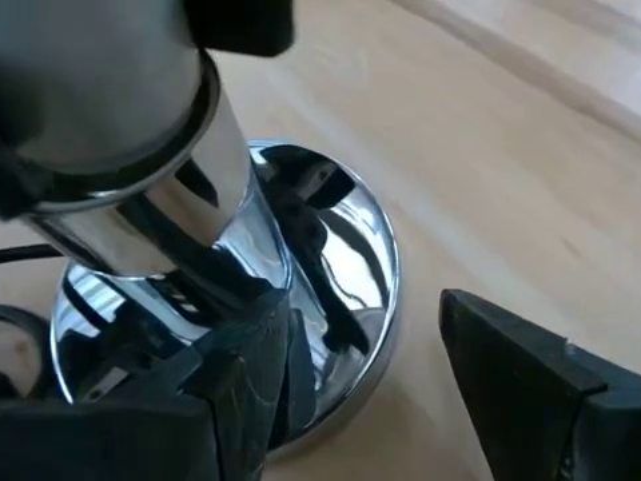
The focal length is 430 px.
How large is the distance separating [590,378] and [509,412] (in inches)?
0.74

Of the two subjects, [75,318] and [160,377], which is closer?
[160,377]

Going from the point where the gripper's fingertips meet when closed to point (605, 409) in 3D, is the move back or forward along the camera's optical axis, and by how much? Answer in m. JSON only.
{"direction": "back", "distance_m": 0.054}

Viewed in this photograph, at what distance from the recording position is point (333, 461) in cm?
11.0

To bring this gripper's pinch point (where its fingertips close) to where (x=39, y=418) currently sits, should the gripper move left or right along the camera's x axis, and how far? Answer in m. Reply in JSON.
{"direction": "left", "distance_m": 0.035}

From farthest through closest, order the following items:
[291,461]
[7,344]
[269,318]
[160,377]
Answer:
[7,344] > [291,461] > [269,318] > [160,377]

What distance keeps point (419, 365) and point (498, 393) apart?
0.039 meters

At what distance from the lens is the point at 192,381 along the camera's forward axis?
0.206ft

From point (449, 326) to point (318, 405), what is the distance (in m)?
0.040

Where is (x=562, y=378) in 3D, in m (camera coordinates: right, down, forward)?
(0.036, 0.020, 0.063)

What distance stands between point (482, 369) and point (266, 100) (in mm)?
146

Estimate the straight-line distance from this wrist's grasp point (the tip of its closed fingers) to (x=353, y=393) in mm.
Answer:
23

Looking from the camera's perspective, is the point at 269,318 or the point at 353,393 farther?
the point at 353,393

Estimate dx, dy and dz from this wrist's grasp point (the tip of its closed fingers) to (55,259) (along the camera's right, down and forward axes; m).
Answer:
(-0.112, -0.012, 0.056)

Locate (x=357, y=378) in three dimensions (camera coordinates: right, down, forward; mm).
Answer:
(10, 37, 116)

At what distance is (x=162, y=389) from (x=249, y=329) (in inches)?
0.89

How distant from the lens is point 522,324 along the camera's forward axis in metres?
0.082

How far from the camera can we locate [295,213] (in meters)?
0.143

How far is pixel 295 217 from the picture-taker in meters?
0.142

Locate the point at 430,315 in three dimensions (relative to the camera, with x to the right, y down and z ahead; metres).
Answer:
(0.032, 0.022, 0.126)

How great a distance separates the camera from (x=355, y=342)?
121 millimetres

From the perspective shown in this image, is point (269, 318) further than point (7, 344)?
No

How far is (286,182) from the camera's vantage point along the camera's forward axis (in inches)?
5.91

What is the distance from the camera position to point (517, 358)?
7.4 centimetres

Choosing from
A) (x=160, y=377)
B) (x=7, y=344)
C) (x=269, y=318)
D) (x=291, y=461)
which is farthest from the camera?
(x=7, y=344)

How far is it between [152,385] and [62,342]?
0.088m

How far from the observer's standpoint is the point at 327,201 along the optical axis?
14.4cm
